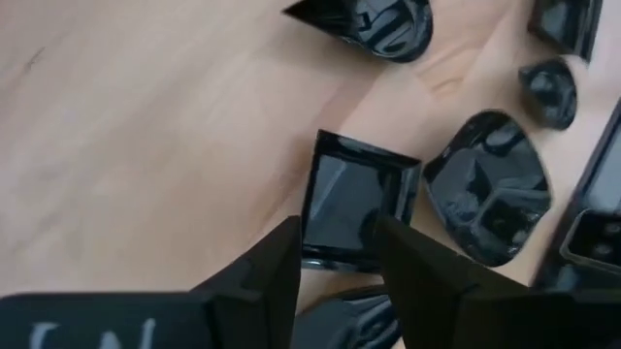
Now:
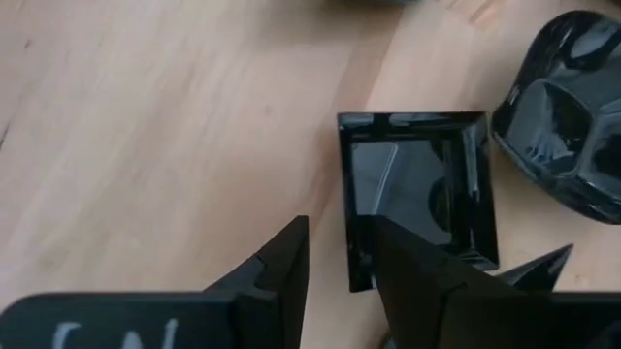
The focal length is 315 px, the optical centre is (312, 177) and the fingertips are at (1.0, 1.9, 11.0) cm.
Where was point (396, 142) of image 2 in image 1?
[355, 164]
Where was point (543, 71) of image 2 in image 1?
[468, 144]
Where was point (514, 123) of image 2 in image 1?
[439, 175]
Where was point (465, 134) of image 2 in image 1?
[403, 173]
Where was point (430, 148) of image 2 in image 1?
[376, 176]
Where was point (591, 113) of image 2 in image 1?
[492, 185]
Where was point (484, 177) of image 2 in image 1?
[408, 210]
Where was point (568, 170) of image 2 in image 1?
[465, 220]
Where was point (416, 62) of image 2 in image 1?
[385, 108]
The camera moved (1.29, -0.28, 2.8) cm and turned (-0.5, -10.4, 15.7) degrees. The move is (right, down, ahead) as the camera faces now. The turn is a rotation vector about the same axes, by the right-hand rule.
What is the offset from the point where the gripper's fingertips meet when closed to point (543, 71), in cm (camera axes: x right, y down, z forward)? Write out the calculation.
Same point in image 1: (468, 144)
Lens distortion: small, but the parallax is too slight for a reliable depth
Depth by eye ≈ 12.5 cm
Right of the camera ≈ 9.3 cm
Down from the camera ≈ -4.3 cm
From the fingertips = (right, down, depth) - fingertips = (9.3, -4.3, 12.5) - (1.0, 1.9, 11.0) = (8.3, -6.2, 1.5) cm
Is that point where the fingertips would close? no
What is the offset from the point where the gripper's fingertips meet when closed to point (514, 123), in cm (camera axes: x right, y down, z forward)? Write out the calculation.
Same point in image 1: (439, 175)
Lens distortion: small
Corrected for the turn = (439, 175) rotated by (0.5, 10.4, -15.7) degrees = (504, 126)
Parallax in x = 504 - 514 = -10 px
Pixels from centre = 504 - 312 = 192 px
Depth = (focal length * move right - pixels from centre * move ahead) / parallax = (315 * 1.29 - 192 * 2.8) / (-10) = (406.35 - 537.6) / (-10) = -131.25 / (-10) = 13.1 cm
Right of the camera = (x - centre x) * depth / focal length = (514 - 312) * 13.1 / 315 = 8.4 cm
Down from the camera = (y - centre y) * depth / focal length = (123 - 177) * 13.1 / 315 = -2.2 cm
From the fingertips = (right, down, depth) - fingertips = (8.4, -2.2, 13.1) - (1.0, 1.9, 11.0) = (7.4, -4.1, 2.1) cm
Is that point where the fingertips would close? no
